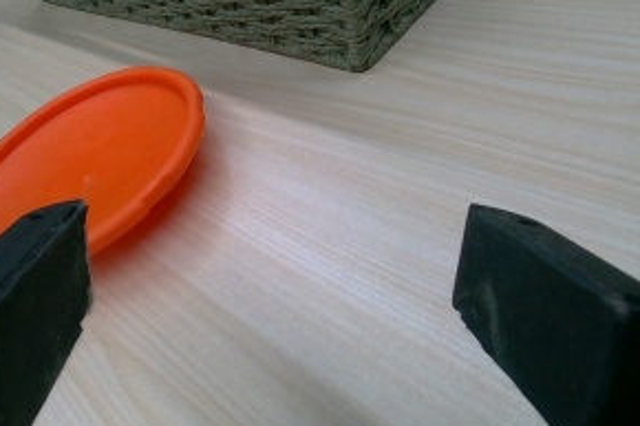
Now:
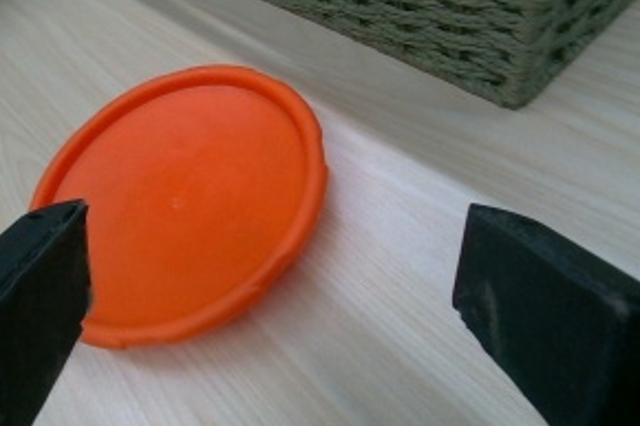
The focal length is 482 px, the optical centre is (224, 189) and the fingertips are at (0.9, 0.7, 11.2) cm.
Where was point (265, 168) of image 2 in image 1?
[161, 137]
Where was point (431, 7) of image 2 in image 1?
out of view
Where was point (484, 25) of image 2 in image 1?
[322, 2]
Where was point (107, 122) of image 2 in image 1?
[27, 129]
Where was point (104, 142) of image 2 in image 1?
[26, 147]
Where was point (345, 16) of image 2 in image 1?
[228, 24]
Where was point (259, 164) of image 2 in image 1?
[156, 136]
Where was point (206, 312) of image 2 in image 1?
[97, 248]
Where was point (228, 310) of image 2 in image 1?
[118, 243]
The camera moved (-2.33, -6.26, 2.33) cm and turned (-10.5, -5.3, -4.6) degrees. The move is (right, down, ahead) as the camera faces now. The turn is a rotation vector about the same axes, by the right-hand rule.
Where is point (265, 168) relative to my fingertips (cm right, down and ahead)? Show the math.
Same point in image 1: (161, 137)
Lens distortion: small
Corrected for the turn = (161, 137) rotated by (10.5, 5.3, 4.6) degrees = (213, 42)
Disparity in y = 42 - 168 = -126 px
Pixels from centre = 42 - 189 = -147 px
Depth = (focal length * move down - pixels from centre * move ahead) / disparity = (482 * (-6.26) - (-147) * 2.33) / (-126) = (-3017.32 - (-342.51)) / (-126) = -2674.81 / (-126) = 21.2 cm
Right of the camera = (x - centre x) * depth / focal length = (265 - 224) * 21.2 / 482 = 1.8 cm
Down from the camera = (y - centre y) * depth / focal length = (168 - 189) * 21.2 / 482 = -0.9 cm
Offset = (right, down, depth) - fingertips = (1.8, -0.9, 21.2) - (0.9, 0.7, 11.2) = (0.9, -1.6, 10.0) cm
Would closing now pinch that exact spot? no
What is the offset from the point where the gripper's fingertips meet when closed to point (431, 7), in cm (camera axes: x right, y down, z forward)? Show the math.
Same point in image 1: out of view, so can't triangulate
Depth: about 19.7 cm
Right of the camera = (x - centre x) * depth / focal length = (431 - 224) * 19.7 / 482 = 8.5 cm
Down from the camera = (y - centre y) * depth / focal length = (7 - 189) * 19.7 / 482 = -7.4 cm
Offset = (right, down, depth) - fingertips = (8.5, -7.4, 19.7) - (0.9, 0.7, 11.2) = (7.6, -8.1, 8.5) cm
Would closing now pinch that exact spot? no
